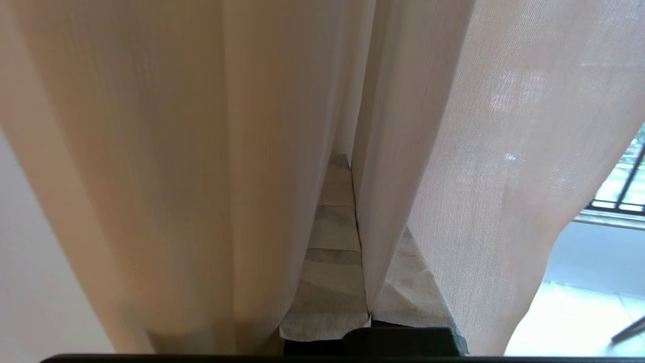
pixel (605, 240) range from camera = 141 cm
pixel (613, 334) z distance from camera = 131 cm
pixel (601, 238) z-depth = 141 cm
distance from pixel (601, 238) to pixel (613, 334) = 38 cm
